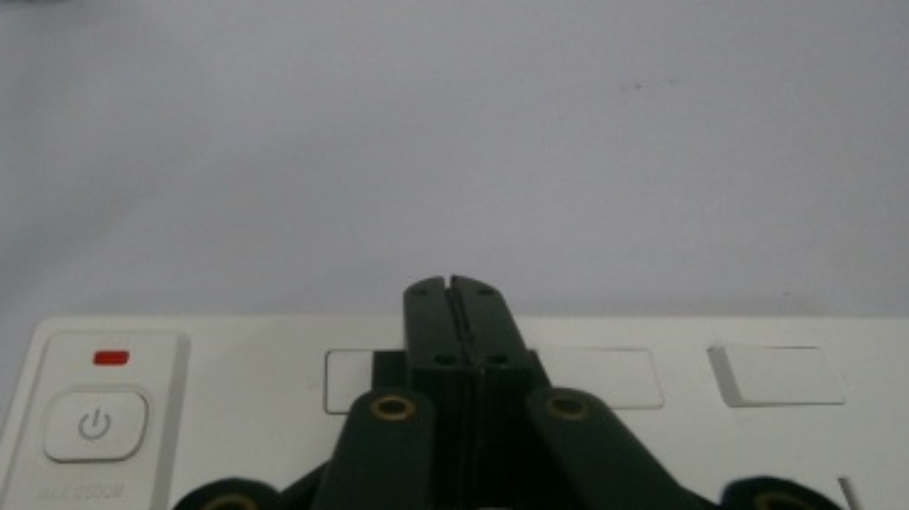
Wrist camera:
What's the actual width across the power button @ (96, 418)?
1.8 cm.

